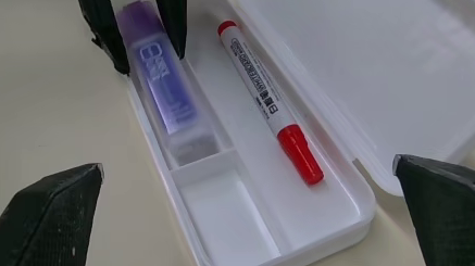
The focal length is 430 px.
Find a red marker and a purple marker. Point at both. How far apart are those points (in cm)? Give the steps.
Red marker: at (283, 125), depth ≈ 22.7 cm
Purple marker: at (186, 134), depth ≈ 22.3 cm
Difference in the image plane ≈ 5.1 cm
Depth difference = 22.7 - 22.3 = 0.4 cm
Distance = √(difference in the image plane² + depth difference²) = √(5.1² + 0.4²) = 5.1 cm
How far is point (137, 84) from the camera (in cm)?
25.8
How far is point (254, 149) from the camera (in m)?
0.233
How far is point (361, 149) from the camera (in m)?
0.217
